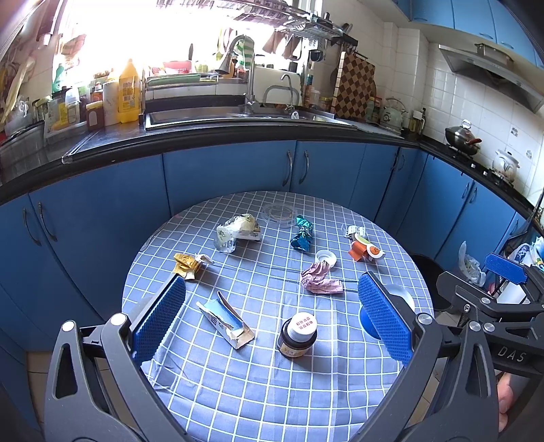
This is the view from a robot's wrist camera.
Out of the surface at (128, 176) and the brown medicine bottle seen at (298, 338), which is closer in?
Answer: the brown medicine bottle seen at (298, 338)
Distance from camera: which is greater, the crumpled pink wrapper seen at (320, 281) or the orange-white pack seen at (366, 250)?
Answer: the orange-white pack
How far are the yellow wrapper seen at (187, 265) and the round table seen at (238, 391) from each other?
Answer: ~21.6 centimetres
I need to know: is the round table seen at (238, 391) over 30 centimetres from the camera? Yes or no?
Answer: no
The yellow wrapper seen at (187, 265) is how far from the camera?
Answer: ~32.7 centimetres
